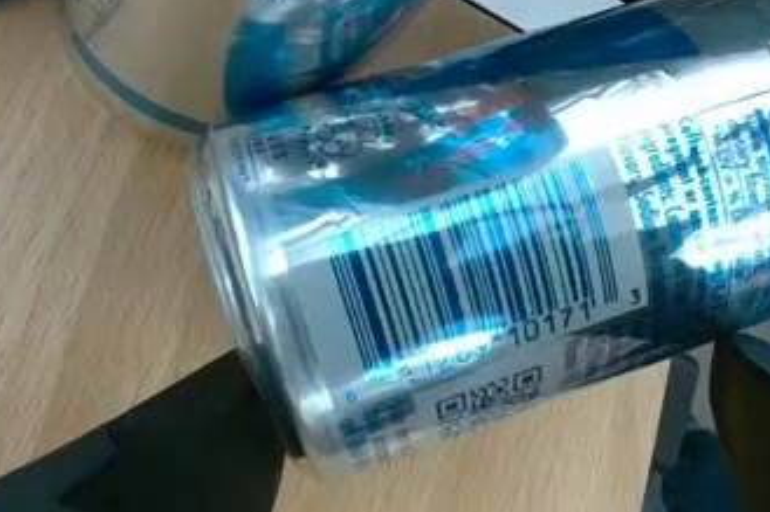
how much up/down does the arm need to go, in the end effector's frame, to face the silver-blue can straight on
No need to be exact.
I'd say 0.03 m up.
The silver-blue can is to the right of the end effector, true? (yes/no)
yes
Checking: how far is the silver-blue can from my camera right now? No need to be exact.
The camera is 0.09 m from the silver-blue can.
